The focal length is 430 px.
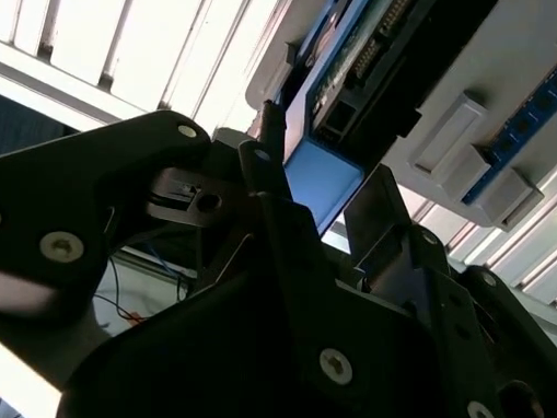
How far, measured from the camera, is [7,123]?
3.835 feet

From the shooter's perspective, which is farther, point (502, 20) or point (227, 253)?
point (502, 20)

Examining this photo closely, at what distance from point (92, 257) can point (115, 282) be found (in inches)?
52.11

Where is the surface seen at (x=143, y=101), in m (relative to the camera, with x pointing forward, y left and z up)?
(0.281, 0.088, 0.071)

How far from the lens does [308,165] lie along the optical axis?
12.7 centimetres

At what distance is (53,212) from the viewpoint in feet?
0.233

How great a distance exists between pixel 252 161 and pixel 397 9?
2.07 inches

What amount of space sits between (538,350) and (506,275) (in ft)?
0.928

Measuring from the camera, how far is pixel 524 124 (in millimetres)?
254

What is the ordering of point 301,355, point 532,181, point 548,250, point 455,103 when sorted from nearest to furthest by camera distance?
point 301,355, point 455,103, point 532,181, point 548,250

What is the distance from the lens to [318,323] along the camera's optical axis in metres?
0.070

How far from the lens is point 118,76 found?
10.71 inches

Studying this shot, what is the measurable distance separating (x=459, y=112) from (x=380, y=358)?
221 mm

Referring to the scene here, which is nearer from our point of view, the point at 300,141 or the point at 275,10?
the point at 300,141

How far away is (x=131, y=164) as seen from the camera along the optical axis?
8.8cm

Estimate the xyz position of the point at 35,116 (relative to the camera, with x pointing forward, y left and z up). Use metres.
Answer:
(1.153, 0.649, 0.247)

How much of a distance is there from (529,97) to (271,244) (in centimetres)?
24.5

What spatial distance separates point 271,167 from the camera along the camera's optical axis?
0.109 metres

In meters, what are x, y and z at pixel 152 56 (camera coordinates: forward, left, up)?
(0.264, 0.078, 0.094)

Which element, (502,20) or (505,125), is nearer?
(502,20)

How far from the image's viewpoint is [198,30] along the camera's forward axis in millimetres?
253

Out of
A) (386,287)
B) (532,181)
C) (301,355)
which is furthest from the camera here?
(532,181)
